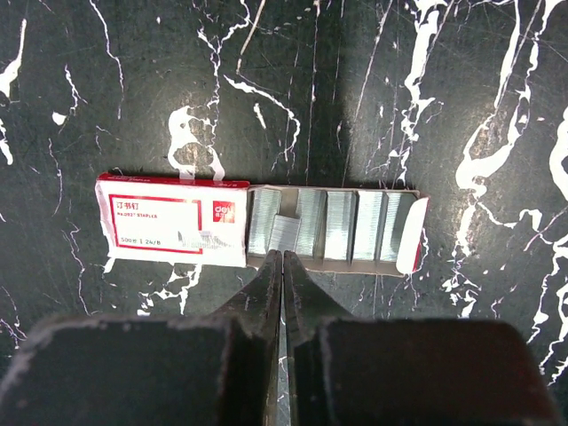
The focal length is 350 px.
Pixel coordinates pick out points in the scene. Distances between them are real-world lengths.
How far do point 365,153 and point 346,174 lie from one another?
0.040 feet

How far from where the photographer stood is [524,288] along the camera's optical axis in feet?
0.577

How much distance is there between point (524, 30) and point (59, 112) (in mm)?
198

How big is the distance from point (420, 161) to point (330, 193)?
0.139ft

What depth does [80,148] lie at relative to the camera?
160 millimetres

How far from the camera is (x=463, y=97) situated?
14.4cm

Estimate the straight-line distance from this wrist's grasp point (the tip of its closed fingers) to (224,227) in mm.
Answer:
31

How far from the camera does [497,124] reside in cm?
14.8

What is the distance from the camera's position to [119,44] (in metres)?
0.143

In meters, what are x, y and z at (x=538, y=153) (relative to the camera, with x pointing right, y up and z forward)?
(0.110, 0.028, 0.151)

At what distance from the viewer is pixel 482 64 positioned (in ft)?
0.458

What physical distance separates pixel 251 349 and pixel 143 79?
0.464ft

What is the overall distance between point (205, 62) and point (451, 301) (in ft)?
0.543

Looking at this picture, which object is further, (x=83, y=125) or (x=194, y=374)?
(x=83, y=125)

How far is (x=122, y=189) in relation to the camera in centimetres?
15.4

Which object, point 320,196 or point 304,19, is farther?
point 320,196

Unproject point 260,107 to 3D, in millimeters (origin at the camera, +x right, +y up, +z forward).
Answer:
(-12, 47, 150)

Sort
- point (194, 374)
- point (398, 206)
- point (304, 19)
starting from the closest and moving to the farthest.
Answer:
point (194, 374)
point (304, 19)
point (398, 206)

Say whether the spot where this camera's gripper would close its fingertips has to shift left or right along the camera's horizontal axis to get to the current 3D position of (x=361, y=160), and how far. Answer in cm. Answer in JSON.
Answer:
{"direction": "right", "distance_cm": 3.5}

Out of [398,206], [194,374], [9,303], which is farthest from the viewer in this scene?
[9,303]

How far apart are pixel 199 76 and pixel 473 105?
116 millimetres

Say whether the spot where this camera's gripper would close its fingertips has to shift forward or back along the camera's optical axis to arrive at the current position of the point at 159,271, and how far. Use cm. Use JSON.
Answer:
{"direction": "forward", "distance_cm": 3.2}

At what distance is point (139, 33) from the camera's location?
0.463 ft

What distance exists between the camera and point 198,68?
0.145 metres

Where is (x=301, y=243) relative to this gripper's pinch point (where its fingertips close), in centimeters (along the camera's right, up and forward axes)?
(0.8, 0.6, 2.1)

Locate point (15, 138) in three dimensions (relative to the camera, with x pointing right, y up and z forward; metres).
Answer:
(-0.126, 0.036, 0.160)

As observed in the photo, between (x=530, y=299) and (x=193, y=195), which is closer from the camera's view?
(x=193, y=195)
